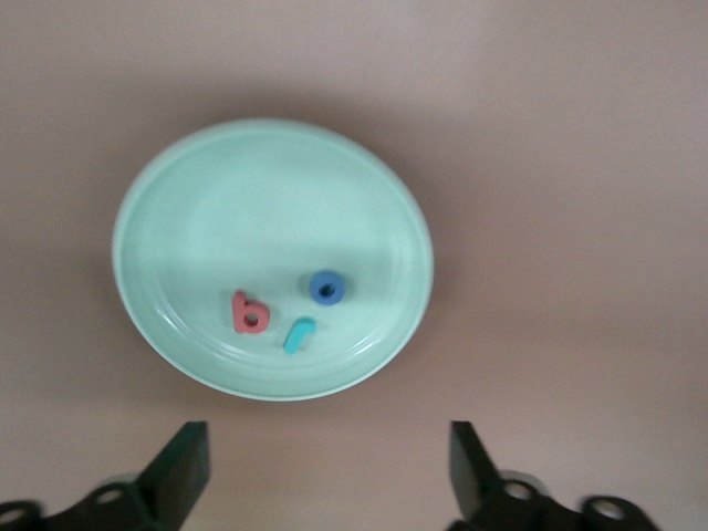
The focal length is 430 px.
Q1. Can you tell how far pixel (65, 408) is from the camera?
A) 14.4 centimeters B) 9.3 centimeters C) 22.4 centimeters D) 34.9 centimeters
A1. D) 34.9 centimeters

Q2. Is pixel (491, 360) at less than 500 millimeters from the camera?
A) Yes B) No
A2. A) Yes

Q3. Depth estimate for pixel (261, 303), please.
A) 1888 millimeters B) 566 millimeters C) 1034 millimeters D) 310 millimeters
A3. D) 310 millimeters

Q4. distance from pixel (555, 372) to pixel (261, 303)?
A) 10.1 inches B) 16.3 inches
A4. A) 10.1 inches

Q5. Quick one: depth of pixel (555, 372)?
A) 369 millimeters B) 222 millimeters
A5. A) 369 millimeters

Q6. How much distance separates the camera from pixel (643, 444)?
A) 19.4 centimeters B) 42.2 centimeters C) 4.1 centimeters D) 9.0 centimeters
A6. B) 42.2 centimeters

